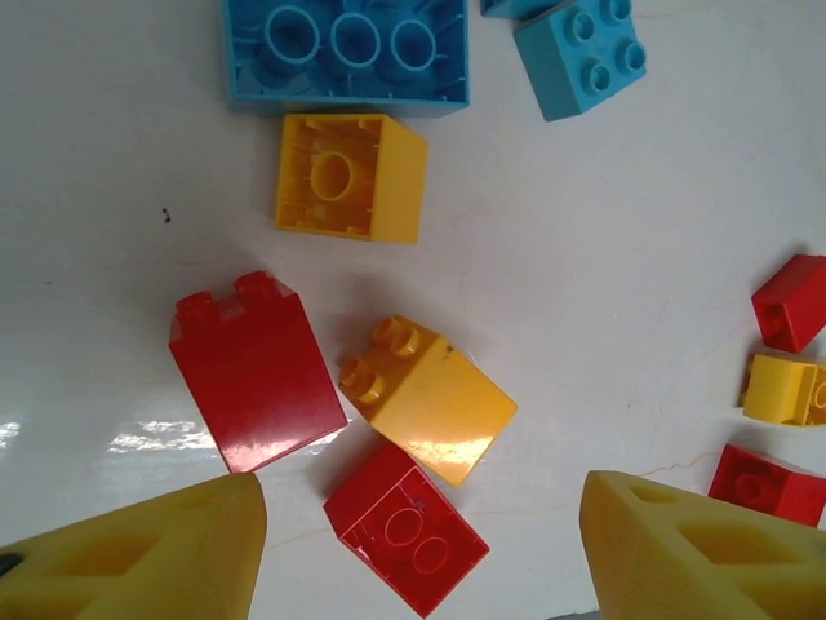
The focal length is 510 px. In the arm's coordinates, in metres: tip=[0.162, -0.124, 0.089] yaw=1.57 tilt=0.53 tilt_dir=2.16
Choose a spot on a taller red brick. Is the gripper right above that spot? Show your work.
Taller red brick: pixel (254, 371)
Going straight down, the gripper lands at: (347, 418)
Offset right in the picture ≈ -0.022 m
Offset up in the picture ≈ 0.016 m
Picture right, in the arm's axes = (cos(yaw), sin(yaw)) = (cos(1.57), sin(1.57)) = (0.001, 1.000)
Picture up, in the arm's axes = (-sin(yaw), cos(yaw)) = (-1.000, 0.001)
Move = offset right · picture right + offset up · picture up = -0.022 · (0.001, 1.000) + 0.016 · (-1.000, 0.001) = (-0.016, -0.022) m
New position = tip + move = (0.162, -0.124) + (-0.016, -0.022) = (0.146, -0.146) m
Distance to move = √((-0.016)² + (-0.022)²) = 0.027 m
Lined up (within 0.02 m)? 0.027 ≥ 0.02, so no
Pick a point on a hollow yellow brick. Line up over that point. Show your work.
Hollow yellow brick: pixel (351, 177)
Going straight down, the gripper lands at: (347, 418)
Offset right in the picture ≈ 0.006 m
Offset up in the picture ≈ 0.062 m
Picture right, in the arm's axes = (cos(yaw), sin(yaw)) = (cos(1.57), sin(1.57)) = (0.001, 1.000)
Picture up, in the arm's axes = (-sin(yaw), cos(yaw)) = (-1.000, 0.001)
Move = offset right · picture right + offset up · picture up = 0.006 · (0.001, 1.000) + 0.062 · (-1.000, 0.001) = (-0.062, 0.006) m
New position = tip + move = (0.162, -0.124) + (-0.062, 0.006) = (0.100, -0.118) m
Distance to move = √((-0.062)² + 0.006²) = 0.062 m
Lined up already (within 0.02 m)? 0.062 ≥ 0.02, so no
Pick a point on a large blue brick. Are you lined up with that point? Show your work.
Large blue brick: pixel (346, 52)
Going straight down, the gripper lands at: (347, 418)
Offset right in the picture ≈ 0.009 m
Offset up in the picture ≈ 0.096 m
Picture right, in the arm's axes = (cos(yaw), sin(yaw)) = (cos(1.57), sin(1.57)) = (0.001, 1.000)
Picture up, in the arm's axes = (-sin(yaw), cos(yaw)) = (-1.000, 0.001)
Move = offset right · picture right + offset up · picture up = 0.009 · (0.001, 1.000) + 0.096 · (-1.000, 0.001) = (-0.096, 0.009) m
New position = tip + move = (0.162, -0.124) + (-0.096, 0.009) = (0.066, -0.115) m
Distance to move = √((-0.096)² + 0.009²) = 0.096 m
Lined up (within 0.02 m)? 0.096 ≥ 0.02, so no
